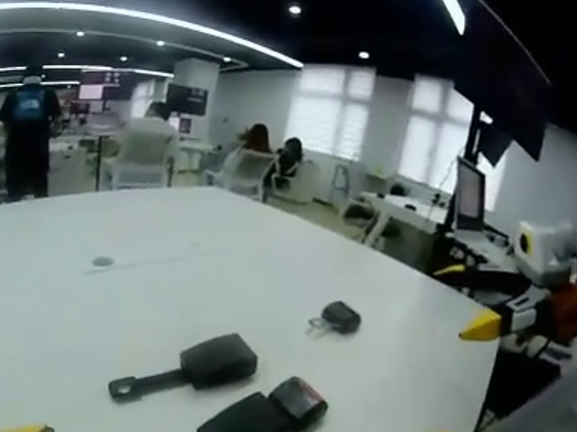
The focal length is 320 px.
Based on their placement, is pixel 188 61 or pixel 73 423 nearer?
pixel 73 423

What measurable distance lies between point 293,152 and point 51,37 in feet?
14.768

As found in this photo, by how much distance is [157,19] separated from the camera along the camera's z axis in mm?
4016

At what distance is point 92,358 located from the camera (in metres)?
0.277

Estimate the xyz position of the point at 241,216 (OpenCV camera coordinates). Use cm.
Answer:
(-14.0, 0.2, 96.6)

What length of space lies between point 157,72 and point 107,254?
6.446 metres

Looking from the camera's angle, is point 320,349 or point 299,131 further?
point 299,131

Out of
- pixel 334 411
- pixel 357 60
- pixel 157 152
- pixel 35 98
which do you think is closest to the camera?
pixel 334 411

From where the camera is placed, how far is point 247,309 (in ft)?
1.513

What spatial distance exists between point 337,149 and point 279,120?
4.257 feet

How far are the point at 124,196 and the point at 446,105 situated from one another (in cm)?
479.0

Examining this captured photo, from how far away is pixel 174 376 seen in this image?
28.3 centimetres

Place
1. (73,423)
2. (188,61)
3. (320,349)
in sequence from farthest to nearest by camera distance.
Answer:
(188,61), (320,349), (73,423)

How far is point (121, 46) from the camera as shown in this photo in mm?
4945

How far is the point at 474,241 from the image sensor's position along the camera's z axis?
96.1 cm

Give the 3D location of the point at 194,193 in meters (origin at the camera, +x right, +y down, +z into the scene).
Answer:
(-0.343, -0.088, 1.162)

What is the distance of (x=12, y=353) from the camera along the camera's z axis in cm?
23.5

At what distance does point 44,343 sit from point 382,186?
4.968 metres

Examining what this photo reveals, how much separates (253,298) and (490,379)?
1.433ft

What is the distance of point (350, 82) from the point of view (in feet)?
16.974

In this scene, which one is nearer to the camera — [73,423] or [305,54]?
[73,423]

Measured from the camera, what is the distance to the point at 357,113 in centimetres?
515.2

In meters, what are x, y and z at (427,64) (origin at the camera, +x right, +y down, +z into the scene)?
(2.196, -2.422, 4.341)
